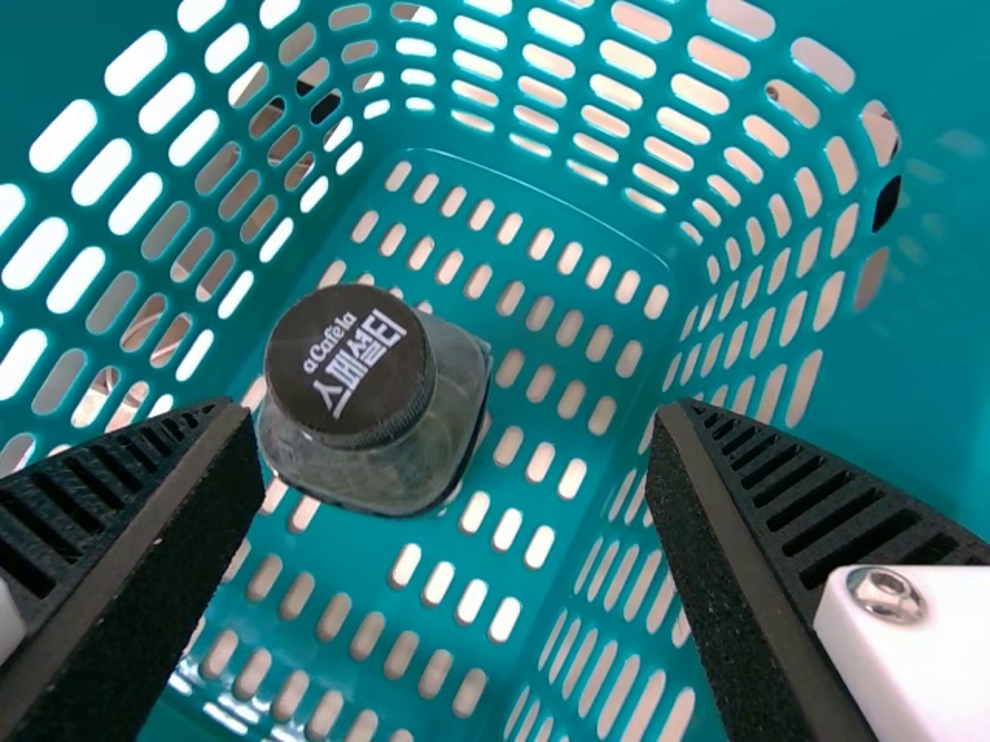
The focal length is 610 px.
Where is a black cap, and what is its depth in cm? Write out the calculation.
Position in the image: (348, 359)
Opposite edges: (295, 422), (409, 309)
Span in the image = sqrt((409 - 295)^2 + (422 - 309)^2) = 161 px
True span: about 3.8 cm
Depth = focal length * true span / span in the image = 610 * 3.8 / 161 = 14.4 cm
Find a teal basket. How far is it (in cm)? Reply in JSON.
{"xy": [716, 201], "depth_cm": 28.5}
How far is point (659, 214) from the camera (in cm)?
31.7
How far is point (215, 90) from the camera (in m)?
0.226
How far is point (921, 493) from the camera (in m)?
0.112
